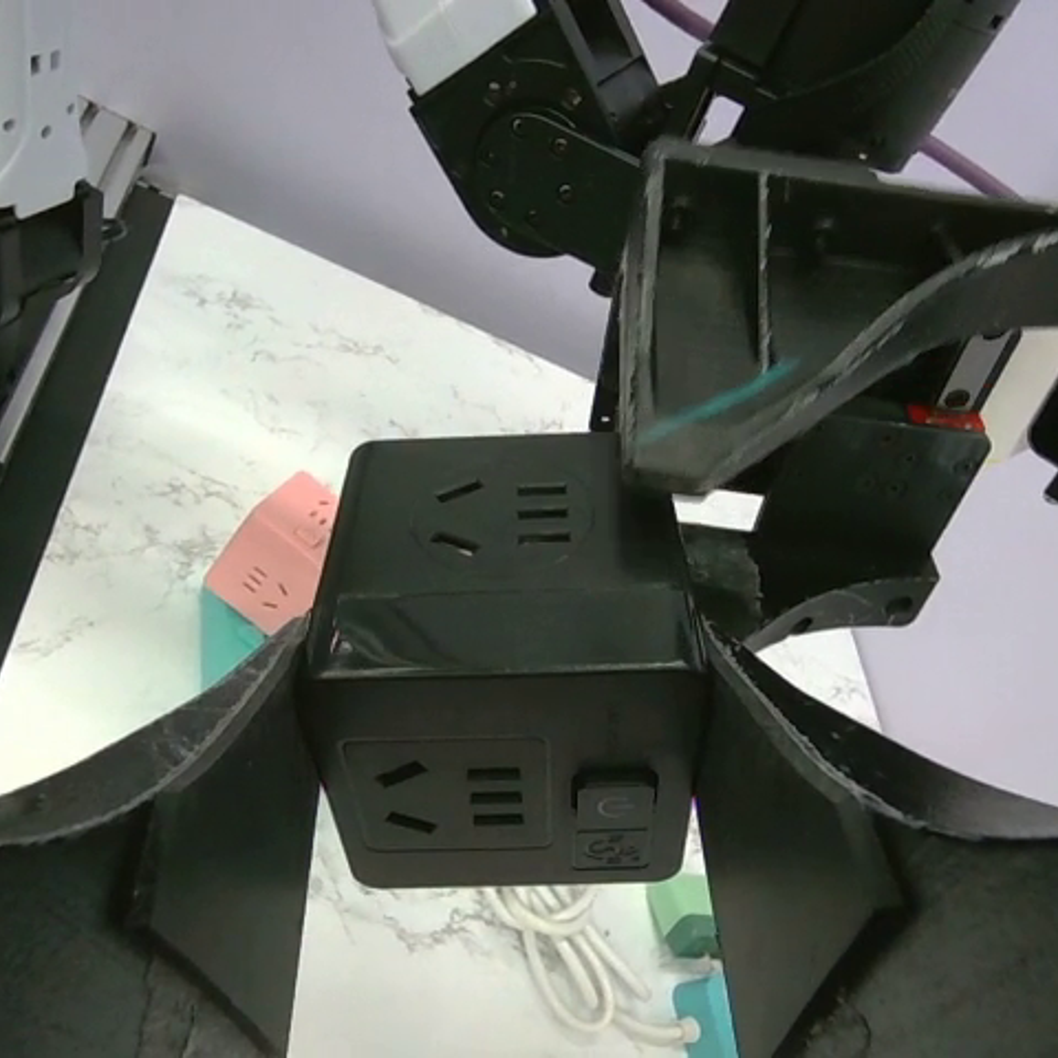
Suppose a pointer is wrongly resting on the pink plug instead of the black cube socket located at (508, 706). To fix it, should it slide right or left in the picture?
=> right
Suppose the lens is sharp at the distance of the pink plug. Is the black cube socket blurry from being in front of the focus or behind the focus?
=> in front of the focus
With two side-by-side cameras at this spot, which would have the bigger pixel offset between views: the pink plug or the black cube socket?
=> the black cube socket
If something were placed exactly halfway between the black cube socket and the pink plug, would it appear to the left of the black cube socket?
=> yes
